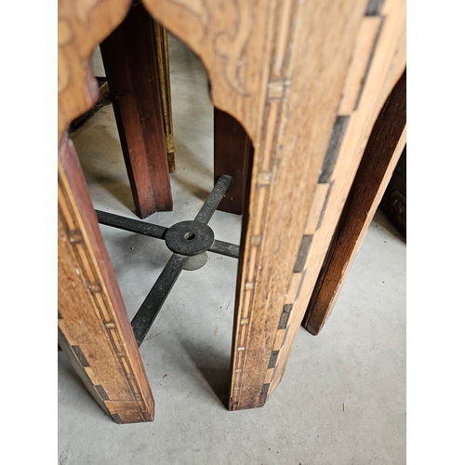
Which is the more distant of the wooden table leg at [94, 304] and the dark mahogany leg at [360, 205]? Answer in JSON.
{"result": "dark mahogany leg"}
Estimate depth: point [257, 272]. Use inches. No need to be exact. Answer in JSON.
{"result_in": 19}
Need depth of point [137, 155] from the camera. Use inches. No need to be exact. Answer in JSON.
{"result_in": 35}
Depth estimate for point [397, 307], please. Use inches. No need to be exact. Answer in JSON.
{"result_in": 33}
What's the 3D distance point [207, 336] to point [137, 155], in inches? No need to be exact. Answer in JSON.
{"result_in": 13}
